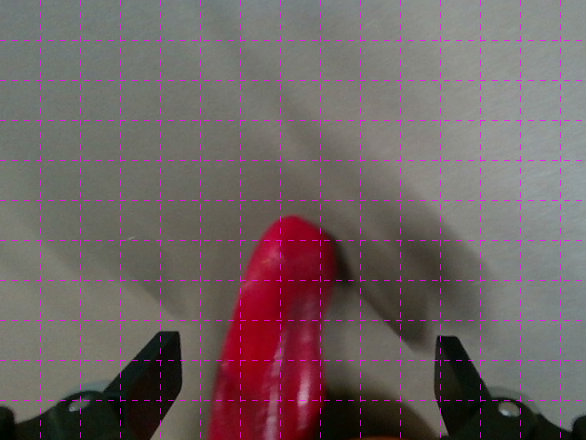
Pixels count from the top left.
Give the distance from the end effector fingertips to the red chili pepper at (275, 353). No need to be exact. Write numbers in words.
Four centimetres
